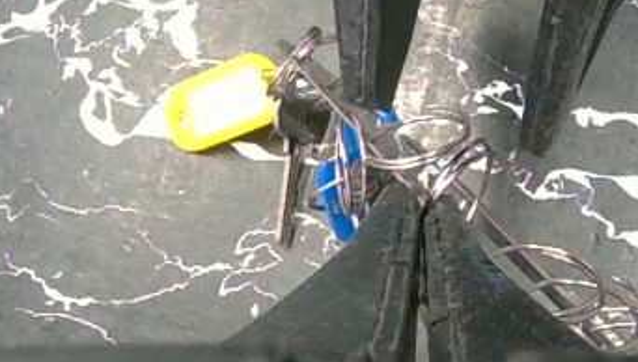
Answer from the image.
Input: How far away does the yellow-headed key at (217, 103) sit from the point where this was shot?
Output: 256 mm
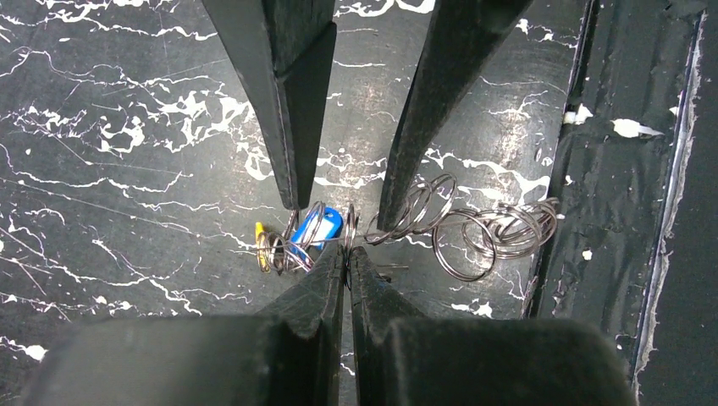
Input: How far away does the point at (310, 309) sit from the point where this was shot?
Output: 79 mm
